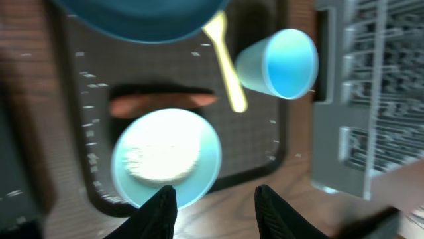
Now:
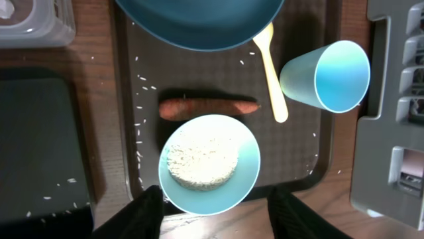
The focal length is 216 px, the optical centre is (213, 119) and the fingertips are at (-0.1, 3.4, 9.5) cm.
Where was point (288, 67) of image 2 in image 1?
[242, 57]
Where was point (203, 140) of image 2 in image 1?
[161, 136]
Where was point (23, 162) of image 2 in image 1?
out of view
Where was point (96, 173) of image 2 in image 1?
[43, 182]
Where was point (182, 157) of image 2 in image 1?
[141, 155]
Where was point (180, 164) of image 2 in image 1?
[139, 162]
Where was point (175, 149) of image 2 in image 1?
[133, 147]
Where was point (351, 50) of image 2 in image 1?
[297, 38]
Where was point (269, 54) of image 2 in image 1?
[223, 44]
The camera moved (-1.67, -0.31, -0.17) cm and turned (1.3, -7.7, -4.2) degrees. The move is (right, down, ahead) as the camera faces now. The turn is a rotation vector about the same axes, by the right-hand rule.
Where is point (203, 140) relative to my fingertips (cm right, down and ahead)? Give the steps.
Match in image 1: (161, 136)
Lens distortion: small, but the parallax is too slight for a reliable depth
Estimated depth ≈ 27.5 cm
Right of the camera = (x − centre x) × depth ÷ focal length = (203 − 213) × 27.5 ÷ 216 = -1.3 cm
Down from the camera = (y − centre y) × depth ÷ focal length = (140 − 119) × 27.5 ÷ 216 = 2.7 cm
From the fingertips = (right, down, depth) − fingertips = (-1.3, 2.7, 27.5) − (-0.1, 3.4, 9.5) = (-1.2, -0.7, 18.0) cm
Between the fingers? no
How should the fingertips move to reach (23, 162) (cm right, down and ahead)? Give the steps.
Match in image 1: out of view, so can't triangulate
Estimated depth ≈ 23.4 cm
Right of the camera ≈ -20.9 cm
Down from the camera ≈ 4.7 cm
From the fingertips = (right, down, depth) − fingertips = (-20.9, 4.7, 23.4) − (-0.1, 3.4, 9.5) = (-20.8, 1.3, 13.9) cm
Between the fingers? no
